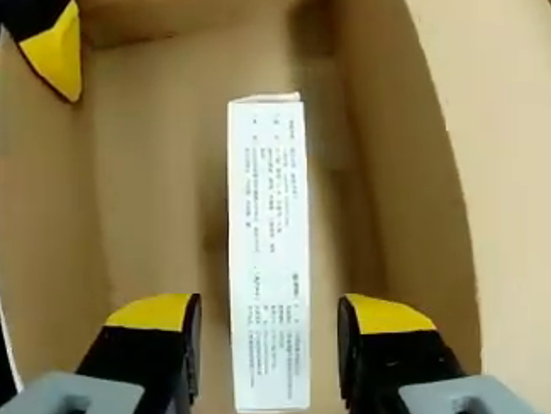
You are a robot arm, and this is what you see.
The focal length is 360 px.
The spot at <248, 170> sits 124 millimeters from the camera.
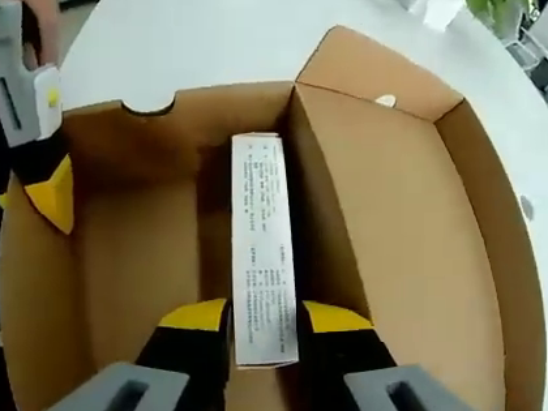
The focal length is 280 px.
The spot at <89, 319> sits 144 millimeters from the camera.
